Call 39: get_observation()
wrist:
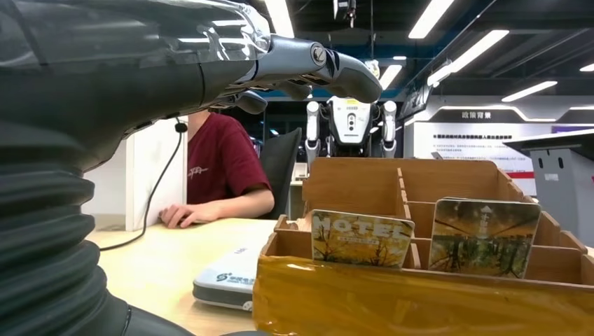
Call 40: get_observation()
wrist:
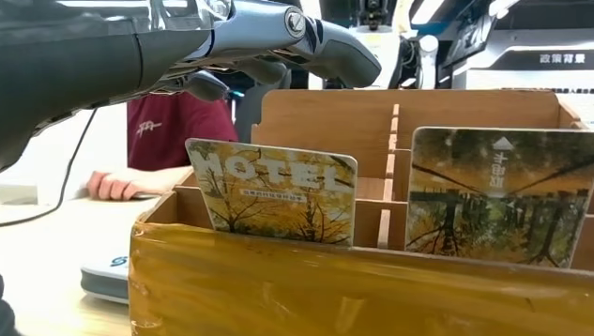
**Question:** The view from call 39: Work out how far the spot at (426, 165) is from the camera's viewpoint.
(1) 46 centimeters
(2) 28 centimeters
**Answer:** 2

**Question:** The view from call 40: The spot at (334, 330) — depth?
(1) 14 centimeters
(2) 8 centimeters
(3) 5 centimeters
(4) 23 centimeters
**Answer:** 1

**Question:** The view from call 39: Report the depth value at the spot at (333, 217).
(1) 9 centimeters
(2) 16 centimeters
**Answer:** 2

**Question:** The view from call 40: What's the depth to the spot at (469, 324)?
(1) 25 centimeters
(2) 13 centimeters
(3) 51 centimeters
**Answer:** 2

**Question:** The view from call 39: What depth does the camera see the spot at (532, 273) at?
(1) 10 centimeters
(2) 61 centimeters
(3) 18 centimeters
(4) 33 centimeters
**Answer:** 3

